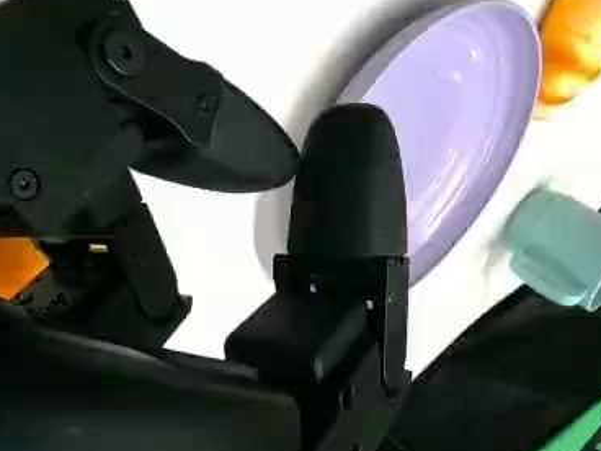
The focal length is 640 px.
In three-dimensional space, how far apart are pixel [469, 167] and pixel [224, 229]?
Answer: 7.4 inches
Does pixel [224, 229] appear deeper in the image than pixel [543, 432]? Return a boolean.
Answer: false
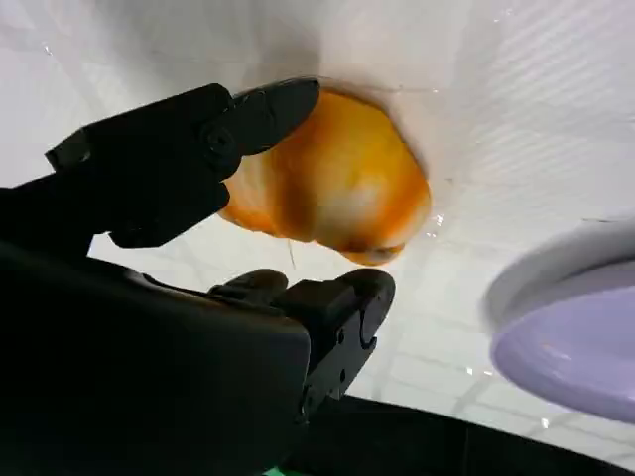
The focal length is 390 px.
In three-dimensional space, how far apart are pixel [549, 387] and pixel [110, 30]?
Answer: 13.0 inches
Does pixel [84, 31] appear deeper in the image than pixel [549, 387]? Return a boolean.
Answer: false
